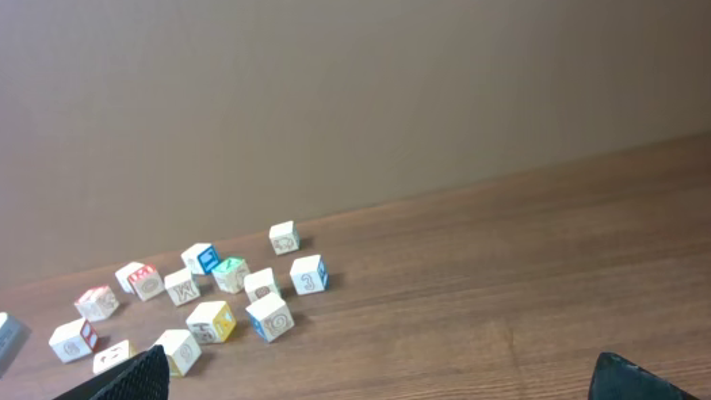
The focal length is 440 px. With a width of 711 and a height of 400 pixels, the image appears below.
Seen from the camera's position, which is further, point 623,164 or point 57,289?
point 57,289

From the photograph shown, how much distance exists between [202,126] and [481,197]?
38.3cm

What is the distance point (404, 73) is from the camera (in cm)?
56.2

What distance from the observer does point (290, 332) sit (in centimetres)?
41.7

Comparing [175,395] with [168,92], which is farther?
[168,92]

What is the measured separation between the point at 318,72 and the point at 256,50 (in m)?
0.081

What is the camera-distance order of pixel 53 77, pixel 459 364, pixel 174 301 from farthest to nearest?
pixel 53 77
pixel 174 301
pixel 459 364

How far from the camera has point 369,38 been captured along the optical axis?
54.7 centimetres

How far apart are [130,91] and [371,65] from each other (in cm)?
31.6

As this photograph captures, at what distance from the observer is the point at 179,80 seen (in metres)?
0.581

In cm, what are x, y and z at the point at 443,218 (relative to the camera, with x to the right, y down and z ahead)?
(10.9, 2.4, 53.8)

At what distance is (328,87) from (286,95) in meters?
0.056

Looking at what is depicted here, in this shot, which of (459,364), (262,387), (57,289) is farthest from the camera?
(57,289)

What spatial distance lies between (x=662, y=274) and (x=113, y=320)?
581mm

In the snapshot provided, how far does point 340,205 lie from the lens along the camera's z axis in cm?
64.2

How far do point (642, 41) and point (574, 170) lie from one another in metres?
0.175

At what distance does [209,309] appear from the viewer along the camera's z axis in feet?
1.437

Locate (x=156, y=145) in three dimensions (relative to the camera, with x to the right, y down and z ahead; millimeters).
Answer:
(-273, -74, 620)

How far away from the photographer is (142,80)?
1.916ft

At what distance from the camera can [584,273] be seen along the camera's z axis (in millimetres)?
374

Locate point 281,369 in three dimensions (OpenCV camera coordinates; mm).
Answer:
(-63, 144, 374)

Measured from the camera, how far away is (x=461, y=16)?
1.739 ft

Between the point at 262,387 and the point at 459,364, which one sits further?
the point at 262,387
